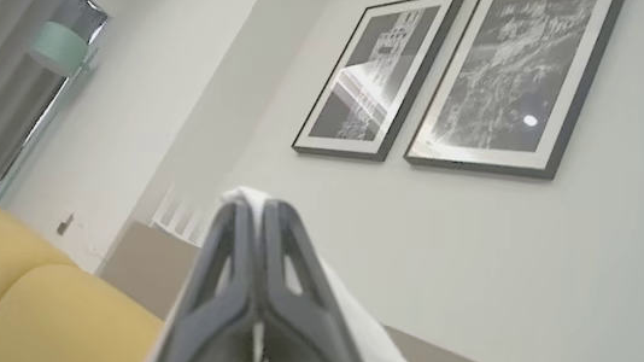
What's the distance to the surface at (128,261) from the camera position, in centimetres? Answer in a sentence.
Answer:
From the viewpoint of this photo, the surface at (128,261) is 188.7cm away.
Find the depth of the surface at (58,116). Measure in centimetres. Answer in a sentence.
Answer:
The depth of the surface at (58,116) is 335.9cm.
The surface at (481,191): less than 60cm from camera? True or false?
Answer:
false
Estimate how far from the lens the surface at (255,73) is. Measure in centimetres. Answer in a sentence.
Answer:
The z-distance from the camera to the surface at (255,73) is 231.6cm.
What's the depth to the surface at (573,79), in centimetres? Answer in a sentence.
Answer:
From the viewpoint of this photo, the surface at (573,79) is 144.6cm away.
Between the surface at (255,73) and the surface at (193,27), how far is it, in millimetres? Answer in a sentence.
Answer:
The direct distance between the surface at (193,27) and the surface at (255,73) works out to 513mm.
